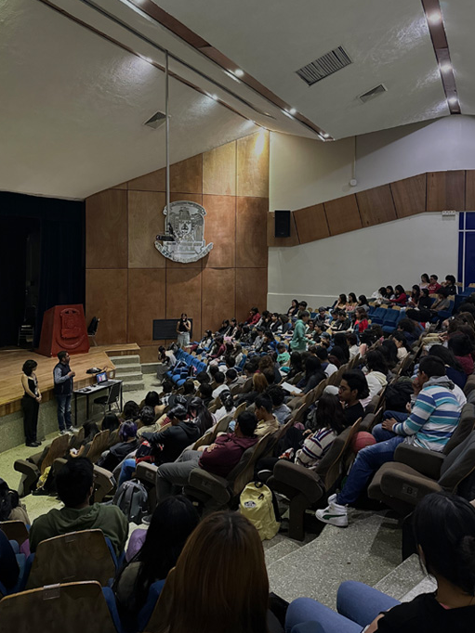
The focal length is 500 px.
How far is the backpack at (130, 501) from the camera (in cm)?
390.4
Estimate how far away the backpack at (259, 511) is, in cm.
330.7
